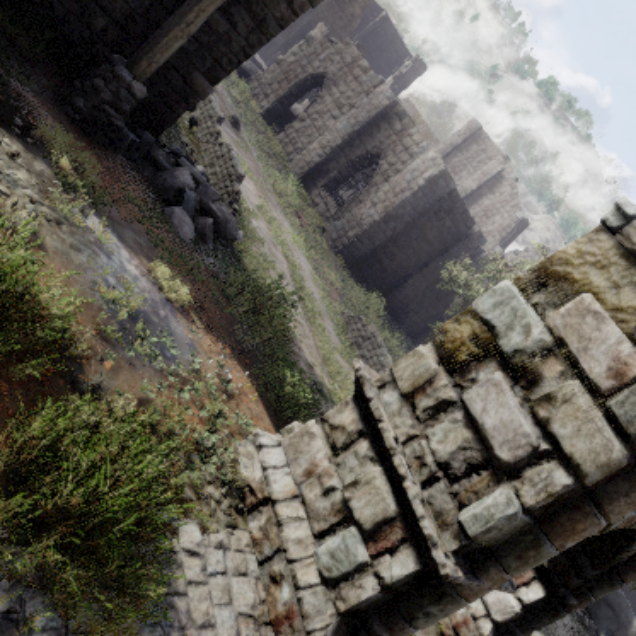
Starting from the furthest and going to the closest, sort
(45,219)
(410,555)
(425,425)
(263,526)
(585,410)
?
1. (45,219)
2. (263,526)
3. (425,425)
4. (410,555)
5. (585,410)

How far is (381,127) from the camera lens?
26.0 metres

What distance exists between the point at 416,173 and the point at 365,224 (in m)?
2.96

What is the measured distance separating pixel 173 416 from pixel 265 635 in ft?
9.37

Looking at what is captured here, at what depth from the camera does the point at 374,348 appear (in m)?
16.4

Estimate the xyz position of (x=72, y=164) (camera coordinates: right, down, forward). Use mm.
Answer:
(-3409, -2100, 8694)

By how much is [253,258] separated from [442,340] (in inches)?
294

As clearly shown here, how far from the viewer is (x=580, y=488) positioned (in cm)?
529

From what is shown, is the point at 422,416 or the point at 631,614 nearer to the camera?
the point at 422,416

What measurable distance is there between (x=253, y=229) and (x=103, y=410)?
9303 millimetres

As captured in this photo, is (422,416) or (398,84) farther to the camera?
(398,84)

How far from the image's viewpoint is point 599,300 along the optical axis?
5.81 meters

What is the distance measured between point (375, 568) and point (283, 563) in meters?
1.21

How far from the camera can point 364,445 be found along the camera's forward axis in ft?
22.3

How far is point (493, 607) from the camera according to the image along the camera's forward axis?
982 centimetres

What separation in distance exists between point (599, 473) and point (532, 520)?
3.36ft

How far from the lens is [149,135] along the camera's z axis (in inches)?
485

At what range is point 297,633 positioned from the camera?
5902 millimetres

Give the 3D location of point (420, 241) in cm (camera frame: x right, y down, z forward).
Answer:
(494, -349, 2593)

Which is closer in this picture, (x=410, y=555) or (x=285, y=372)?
(x=410, y=555)

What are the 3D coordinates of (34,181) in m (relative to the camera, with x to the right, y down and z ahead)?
(-3.51, -1.65, 7.78)

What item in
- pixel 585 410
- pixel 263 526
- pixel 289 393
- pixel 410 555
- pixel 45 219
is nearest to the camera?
pixel 585 410

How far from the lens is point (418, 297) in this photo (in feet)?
95.7
